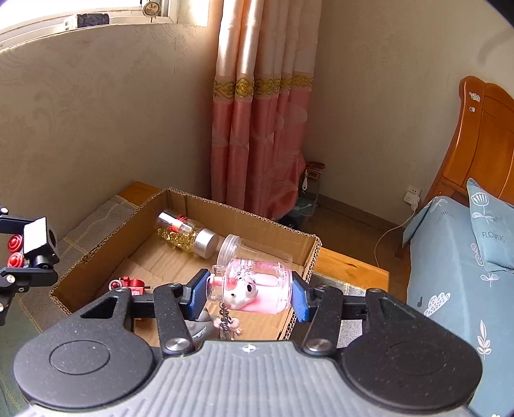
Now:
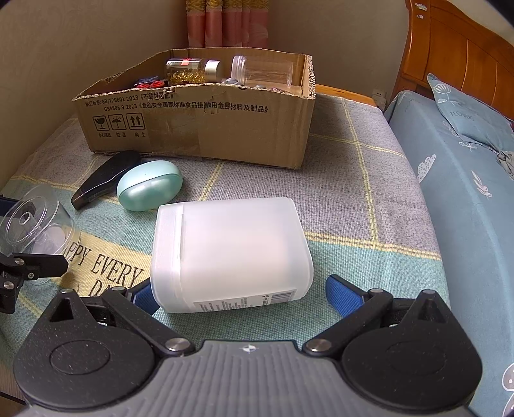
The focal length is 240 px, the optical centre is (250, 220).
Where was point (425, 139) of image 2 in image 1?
[446, 270]
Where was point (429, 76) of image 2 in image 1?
[469, 182]
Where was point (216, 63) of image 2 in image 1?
[209, 236]
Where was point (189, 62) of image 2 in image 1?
[181, 224]
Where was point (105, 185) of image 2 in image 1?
hidden
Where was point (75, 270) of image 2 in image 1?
out of view
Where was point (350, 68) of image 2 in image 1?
[389, 161]
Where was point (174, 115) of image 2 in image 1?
hidden
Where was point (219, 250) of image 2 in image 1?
out of view
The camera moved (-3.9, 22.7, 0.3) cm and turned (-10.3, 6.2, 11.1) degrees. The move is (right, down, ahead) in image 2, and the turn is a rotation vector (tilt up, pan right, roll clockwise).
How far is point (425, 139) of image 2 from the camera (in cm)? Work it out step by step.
Same point in image 1: (446, 270)
Lens distortion: too large to triangulate
Depth ≈ 65.3 cm
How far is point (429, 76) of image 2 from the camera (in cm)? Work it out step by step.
Same point in image 1: (469, 182)
Lens distortion: too large to triangulate
Depth ≈ 76.4 cm
